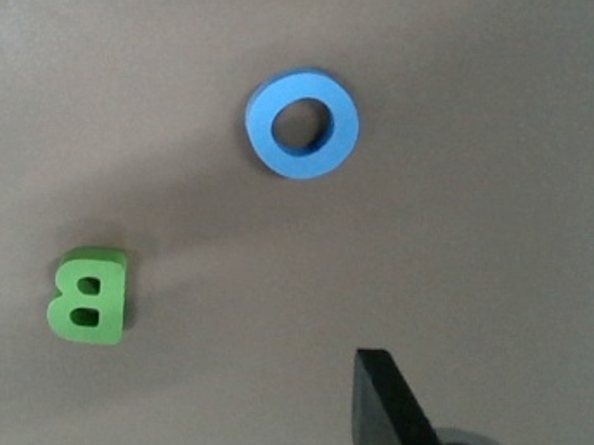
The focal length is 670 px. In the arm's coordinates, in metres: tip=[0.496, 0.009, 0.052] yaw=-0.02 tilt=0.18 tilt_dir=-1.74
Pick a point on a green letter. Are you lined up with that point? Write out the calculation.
Green letter: at (87, 305)
Going straight down, the gripper lands at: (172, 267)
Error right in the picture ~ -0.028 m
Error up in the picture ~ -0.010 m
Picture right, in the arm's axes = (cos(yaw), sin(yaw)) = (cos(-0.02), sin(-0.02)) = (1.000, -0.020)
Picture up, in the arm's axes = (-sin(yaw), cos(yaw)) = (0.020, 1.000)
Move = error right * picture right + error up * picture up = -0.028 * (1.000, -0.020) + (-0.010) * (0.020, 1.000) = (-0.028, -0.009) m
New position = tip + move = (0.496, 0.009) + (-0.028, -0.009) = (0.468, 0.000) m
Distance to move = sqrt((-0.028)**2 + (-0.009)**2) = 0.029 m
Lined up (within 0.02 m)? 0.029 >= 0.02, so no
